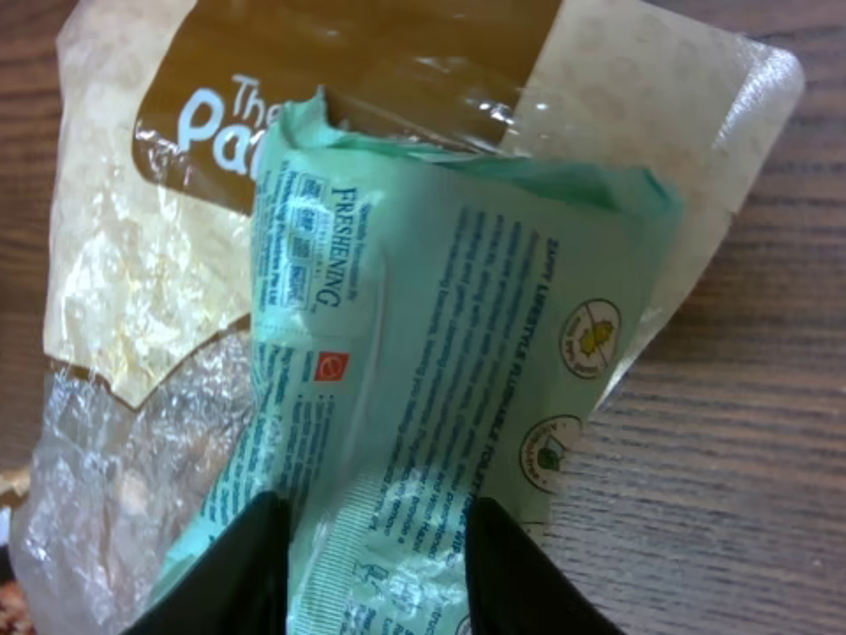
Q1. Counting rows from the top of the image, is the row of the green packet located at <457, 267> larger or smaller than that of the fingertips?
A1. Smaller.

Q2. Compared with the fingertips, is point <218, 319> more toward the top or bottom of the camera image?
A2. Top.

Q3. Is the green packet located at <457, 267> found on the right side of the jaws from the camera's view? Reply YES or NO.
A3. YES.

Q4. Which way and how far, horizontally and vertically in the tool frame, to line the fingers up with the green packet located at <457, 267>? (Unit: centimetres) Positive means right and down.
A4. 1.0, -4.2

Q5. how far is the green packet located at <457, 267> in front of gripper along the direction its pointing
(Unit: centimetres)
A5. 1.0

